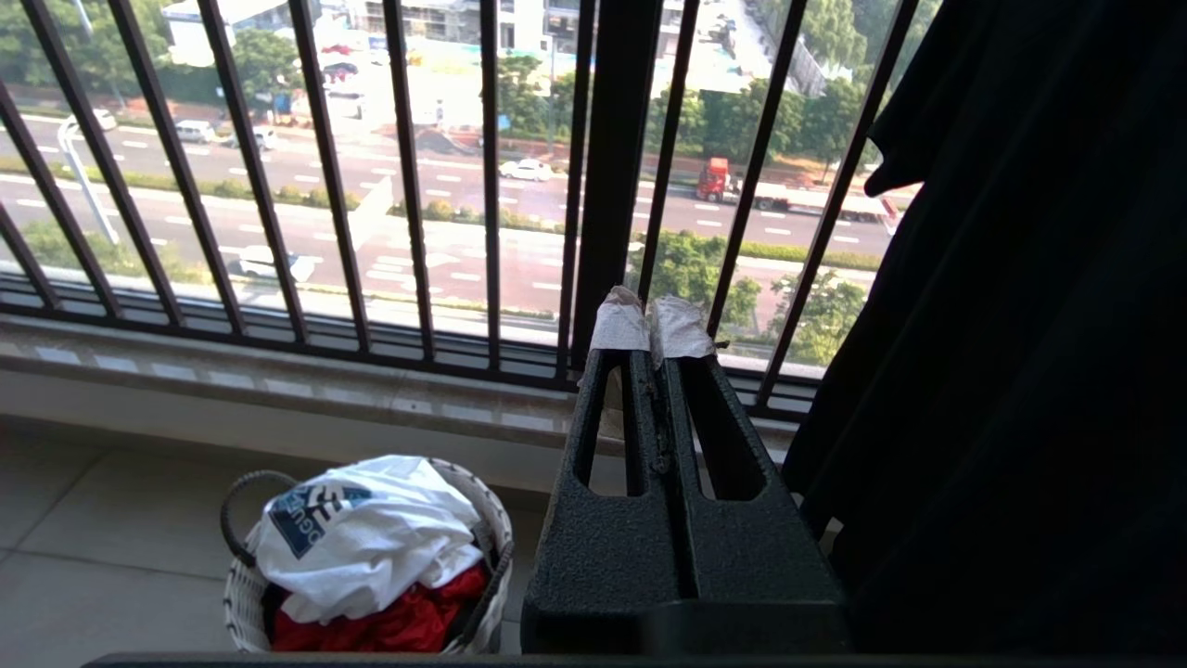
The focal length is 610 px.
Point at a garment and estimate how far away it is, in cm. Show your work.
Location: (372, 533)
Edges: (338, 469), (392, 601)
Span in the image = √((392 - 338)² + (601 - 469)²) = 143 px
Physical span ≈ 19.5 cm
Depth = focal length · physical span / span in the image = 610 · 19.5 / 143 = 83.2 cm
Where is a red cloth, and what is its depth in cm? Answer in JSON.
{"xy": [389, 627], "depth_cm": 75.0}
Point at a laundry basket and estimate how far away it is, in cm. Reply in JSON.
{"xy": [247, 593], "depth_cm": 82.8}
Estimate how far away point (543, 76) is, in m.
0.839
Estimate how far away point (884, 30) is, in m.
0.749
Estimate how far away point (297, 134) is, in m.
0.927
